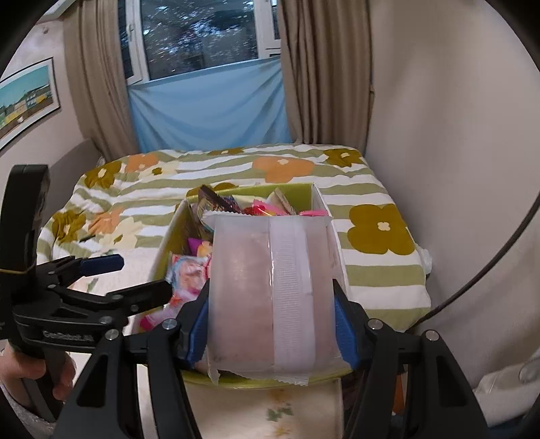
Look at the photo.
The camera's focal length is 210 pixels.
- Less than 5 centimetres between the lens and pixel x=318, y=245?
- nope
- Less than 20 centimetres between the lens and the frosted white packet at pixel x=270, y=290?
- yep
- Less than 4.2 centimetres between the lens and pixel x=376, y=328?
- nope
- Less than 70 centimetres between the lens and the bedspread at pixel x=381, y=270?
- yep
- Less than 200 centimetres between the lens and the blue cloth at pixel x=209, y=108?
- yep
- Less than 20 centimetres between the lens and the box at pixel x=169, y=243?
- nope
- How far away from the viewer does pixel x=235, y=159 sit?
- 106.2 centimetres
